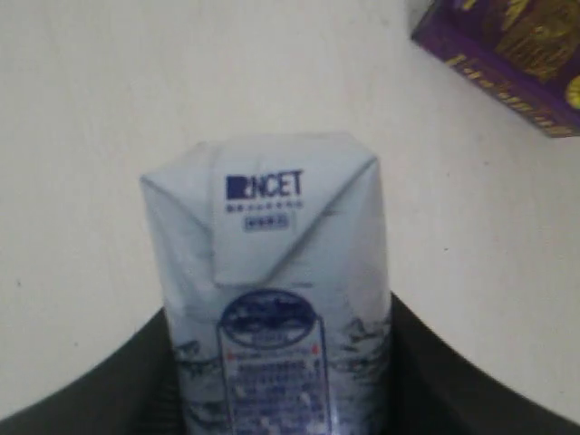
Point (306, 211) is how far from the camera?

0.075 m

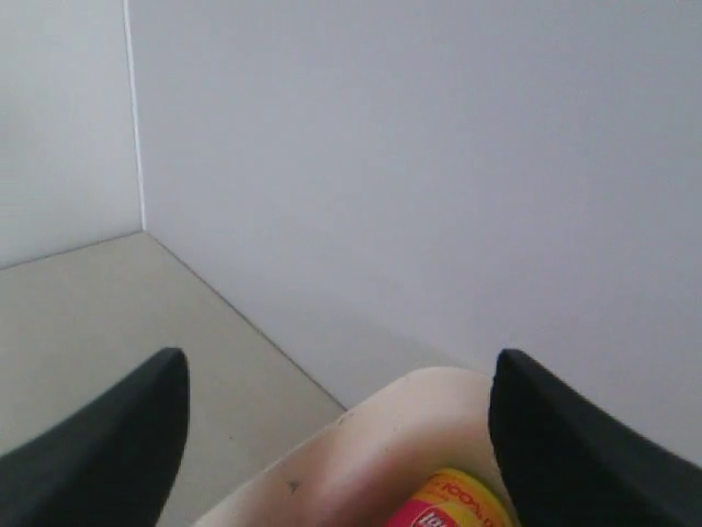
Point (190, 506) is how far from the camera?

0.403 m

